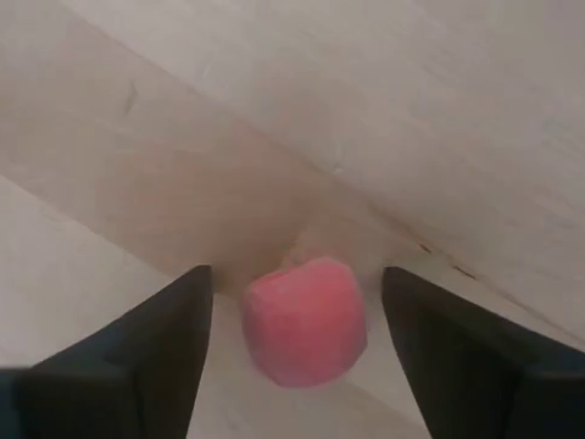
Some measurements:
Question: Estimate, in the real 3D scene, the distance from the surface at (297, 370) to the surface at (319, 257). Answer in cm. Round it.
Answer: about 4 cm

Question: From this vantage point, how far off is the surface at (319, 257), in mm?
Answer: about 109 mm

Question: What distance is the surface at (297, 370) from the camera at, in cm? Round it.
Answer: about 12 cm

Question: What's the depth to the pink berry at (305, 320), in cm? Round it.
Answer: about 12 cm

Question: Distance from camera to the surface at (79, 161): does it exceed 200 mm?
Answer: no

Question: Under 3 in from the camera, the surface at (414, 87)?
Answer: no

